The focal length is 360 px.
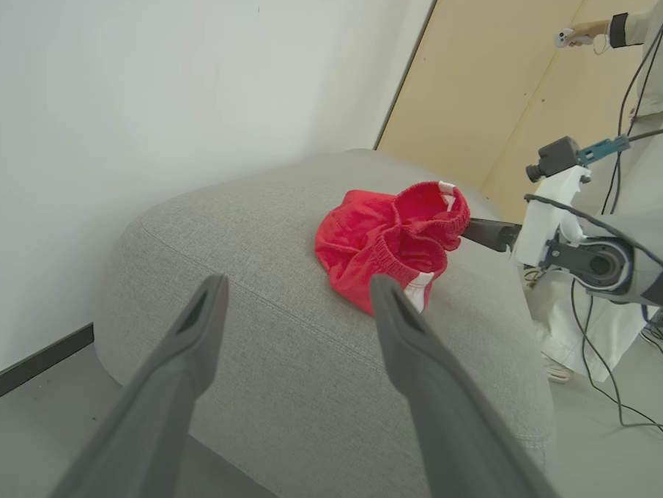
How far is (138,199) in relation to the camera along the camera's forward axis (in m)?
0.543

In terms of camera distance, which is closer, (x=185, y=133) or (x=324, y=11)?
(x=185, y=133)

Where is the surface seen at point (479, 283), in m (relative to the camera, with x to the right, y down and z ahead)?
(0.199, 0.047, 0.498)

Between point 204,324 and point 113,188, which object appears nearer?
point 204,324

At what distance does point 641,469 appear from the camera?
0.850m

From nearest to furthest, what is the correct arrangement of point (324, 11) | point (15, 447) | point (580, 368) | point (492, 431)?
point (492, 431) < point (15, 447) < point (324, 11) < point (580, 368)

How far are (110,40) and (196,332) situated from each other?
0.454 m

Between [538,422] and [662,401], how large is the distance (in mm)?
1202

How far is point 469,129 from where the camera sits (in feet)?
5.668

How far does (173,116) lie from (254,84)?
204 millimetres

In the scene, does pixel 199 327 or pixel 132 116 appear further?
pixel 132 116

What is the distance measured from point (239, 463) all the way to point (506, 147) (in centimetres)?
177.2

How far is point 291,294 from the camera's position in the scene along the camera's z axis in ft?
1.189

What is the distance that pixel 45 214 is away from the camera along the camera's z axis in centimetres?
41.2

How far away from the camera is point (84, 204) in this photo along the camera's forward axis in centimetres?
45.8

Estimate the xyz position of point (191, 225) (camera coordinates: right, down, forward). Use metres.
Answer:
(-0.161, -0.026, 0.400)

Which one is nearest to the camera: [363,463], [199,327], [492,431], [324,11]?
[492,431]

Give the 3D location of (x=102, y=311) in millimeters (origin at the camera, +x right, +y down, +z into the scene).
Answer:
(-273, 75, 407)

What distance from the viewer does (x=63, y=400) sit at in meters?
0.502

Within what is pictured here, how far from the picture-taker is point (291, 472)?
1.210ft

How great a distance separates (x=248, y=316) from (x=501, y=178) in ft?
5.682

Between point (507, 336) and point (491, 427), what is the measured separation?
0.394 m

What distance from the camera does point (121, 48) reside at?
0.397m
